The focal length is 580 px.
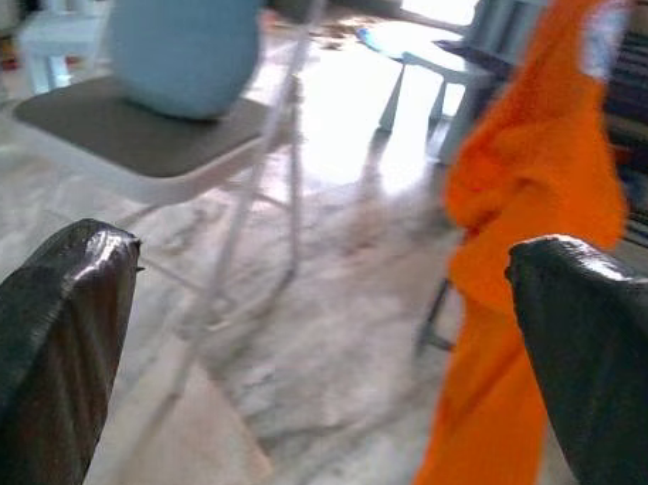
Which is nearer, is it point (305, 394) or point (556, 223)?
point (556, 223)

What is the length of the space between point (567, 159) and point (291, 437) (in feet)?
2.26

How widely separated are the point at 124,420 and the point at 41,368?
0.96 meters

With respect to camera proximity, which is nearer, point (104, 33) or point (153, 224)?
point (104, 33)

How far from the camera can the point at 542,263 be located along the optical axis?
9.4 cm

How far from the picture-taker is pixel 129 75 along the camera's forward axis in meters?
0.90

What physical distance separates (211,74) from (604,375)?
87.6 centimetres

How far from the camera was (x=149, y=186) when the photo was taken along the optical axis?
0.77m

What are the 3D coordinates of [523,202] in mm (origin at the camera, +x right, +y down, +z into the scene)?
(158, -32, 471)

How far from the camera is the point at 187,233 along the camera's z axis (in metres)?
1.34

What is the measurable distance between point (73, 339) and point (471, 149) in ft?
1.65

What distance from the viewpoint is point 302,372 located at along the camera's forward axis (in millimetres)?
1075

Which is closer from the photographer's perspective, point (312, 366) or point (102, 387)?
point (102, 387)

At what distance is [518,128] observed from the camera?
0.50 m

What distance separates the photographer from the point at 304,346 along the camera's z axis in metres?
1.12

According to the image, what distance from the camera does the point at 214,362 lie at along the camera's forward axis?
1.06 metres

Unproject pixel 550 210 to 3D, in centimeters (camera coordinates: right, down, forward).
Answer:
(17.0, -2.4, 44.9)
